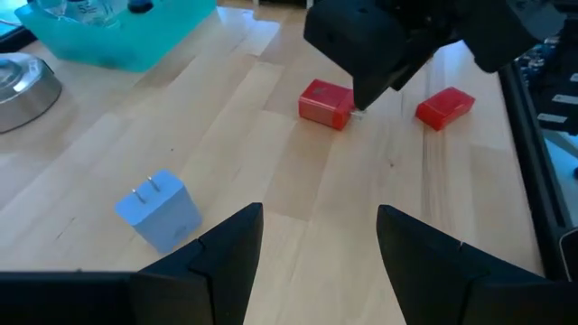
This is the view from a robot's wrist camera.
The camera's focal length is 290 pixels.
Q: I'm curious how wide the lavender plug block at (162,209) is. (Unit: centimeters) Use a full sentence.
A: Measured across, the lavender plug block at (162,209) comes to 4.4cm.
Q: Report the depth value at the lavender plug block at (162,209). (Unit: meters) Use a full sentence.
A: The camera sees the lavender plug block at (162,209) at a depth of 0.212m.
